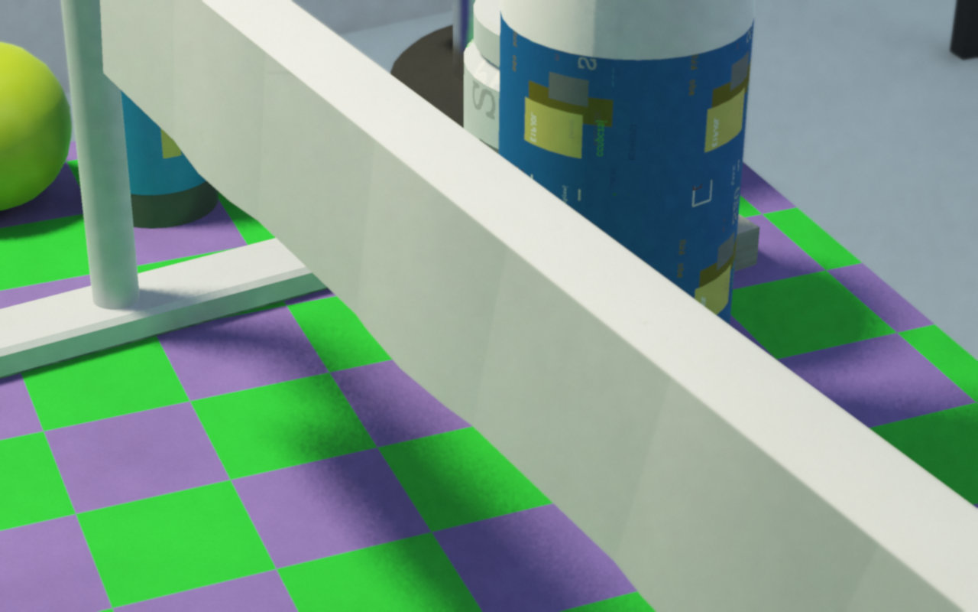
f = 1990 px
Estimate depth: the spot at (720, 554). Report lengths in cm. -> ~37.3 cm
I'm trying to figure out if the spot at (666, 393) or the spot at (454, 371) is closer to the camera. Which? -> The spot at (666, 393)
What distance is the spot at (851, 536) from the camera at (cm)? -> ~33.9 cm
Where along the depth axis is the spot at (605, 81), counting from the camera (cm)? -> ~56.9 cm
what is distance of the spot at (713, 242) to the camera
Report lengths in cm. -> ~60.7 cm
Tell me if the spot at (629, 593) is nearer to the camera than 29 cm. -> No
